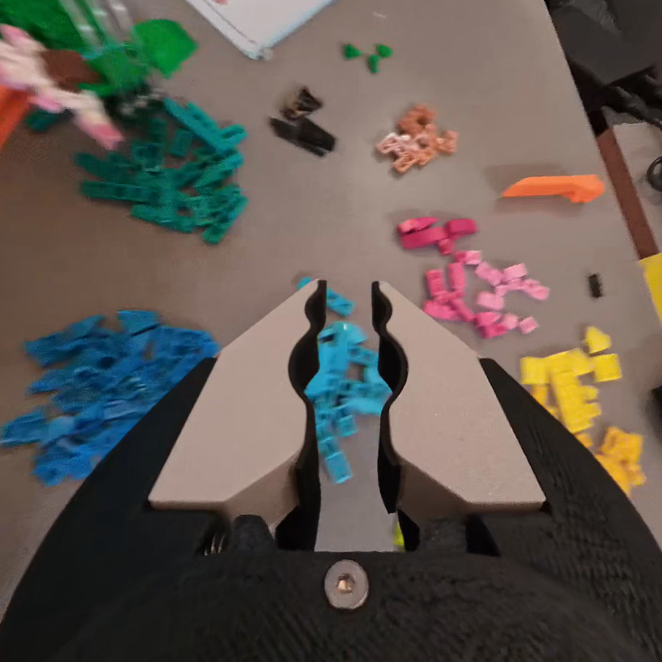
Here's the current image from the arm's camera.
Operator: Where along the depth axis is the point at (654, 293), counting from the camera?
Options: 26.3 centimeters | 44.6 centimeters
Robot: 26.3 centimeters
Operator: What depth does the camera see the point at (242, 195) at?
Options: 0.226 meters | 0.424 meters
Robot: 0.226 meters
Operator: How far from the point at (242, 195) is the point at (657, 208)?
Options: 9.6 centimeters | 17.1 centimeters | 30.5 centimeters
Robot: 30.5 centimeters
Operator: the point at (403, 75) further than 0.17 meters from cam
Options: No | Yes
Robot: Yes
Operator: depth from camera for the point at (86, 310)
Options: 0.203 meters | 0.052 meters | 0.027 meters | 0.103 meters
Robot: 0.203 meters
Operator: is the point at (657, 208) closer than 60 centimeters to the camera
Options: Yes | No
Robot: Yes
